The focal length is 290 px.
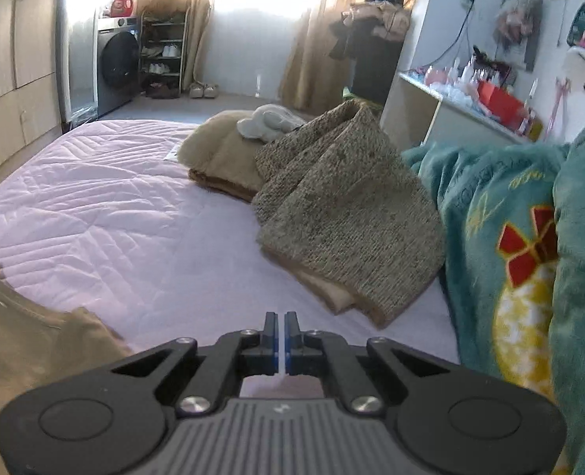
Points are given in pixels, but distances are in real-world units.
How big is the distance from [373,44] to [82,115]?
212.4cm

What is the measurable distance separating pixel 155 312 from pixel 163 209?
0.15 m

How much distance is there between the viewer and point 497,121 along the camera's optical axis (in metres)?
0.80

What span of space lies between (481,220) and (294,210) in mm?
211

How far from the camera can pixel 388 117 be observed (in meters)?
1.43

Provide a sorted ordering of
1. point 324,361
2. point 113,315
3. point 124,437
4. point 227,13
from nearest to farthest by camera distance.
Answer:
1. point 124,437
2. point 324,361
3. point 113,315
4. point 227,13

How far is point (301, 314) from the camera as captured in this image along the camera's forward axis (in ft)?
0.88

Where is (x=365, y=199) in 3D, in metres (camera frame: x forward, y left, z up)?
(0.323, -0.083, 0.044)

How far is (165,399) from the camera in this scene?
0.06 meters

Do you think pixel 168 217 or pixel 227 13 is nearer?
pixel 168 217

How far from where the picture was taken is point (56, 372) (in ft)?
0.51

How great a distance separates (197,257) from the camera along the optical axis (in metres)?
0.29

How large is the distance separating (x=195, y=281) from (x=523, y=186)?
1.151ft

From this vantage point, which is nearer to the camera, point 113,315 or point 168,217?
point 113,315

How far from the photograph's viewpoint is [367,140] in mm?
298

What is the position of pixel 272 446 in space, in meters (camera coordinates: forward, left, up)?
(0.042, 0.003, -0.037)

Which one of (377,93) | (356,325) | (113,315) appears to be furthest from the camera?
(377,93)

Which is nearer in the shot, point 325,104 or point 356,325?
point 356,325

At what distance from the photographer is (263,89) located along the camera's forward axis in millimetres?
2605

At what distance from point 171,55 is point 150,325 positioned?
116.38 inches

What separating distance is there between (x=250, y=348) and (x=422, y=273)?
0.27 meters

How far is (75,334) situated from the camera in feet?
0.59

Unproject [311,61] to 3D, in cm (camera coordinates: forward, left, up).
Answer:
(228.5, -19.0, 159.3)
